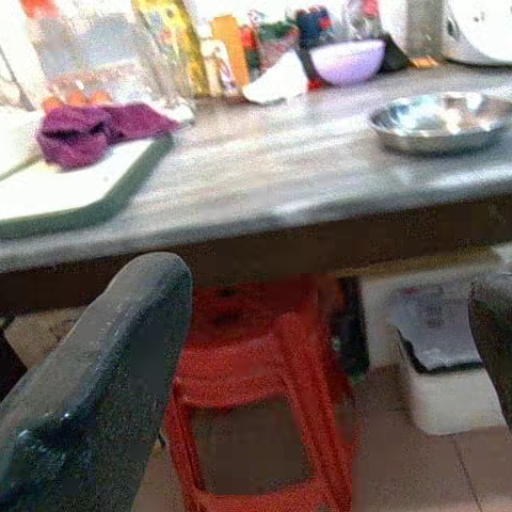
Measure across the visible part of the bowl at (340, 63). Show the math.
Real size ≈ 12.7 cm
Opposite edges: (315, 67), (383, 59)
Size in the image = √((383 − 315)² + (67 − 59)²) = 68 px
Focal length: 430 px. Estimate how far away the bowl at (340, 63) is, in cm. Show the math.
Distance from the camera = focal length × real size ÷ size in the image = 430 × 12.7 ÷ 68 = 80.3 cm
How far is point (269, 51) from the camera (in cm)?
81.4
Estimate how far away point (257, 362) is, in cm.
64.1
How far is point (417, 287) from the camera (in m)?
0.982
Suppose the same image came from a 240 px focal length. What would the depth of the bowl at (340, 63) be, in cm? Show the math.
Distance from the camera = focal length × real size ÷ size in the image = 240 × 12.7 ÷ 68 = 44.8 cm
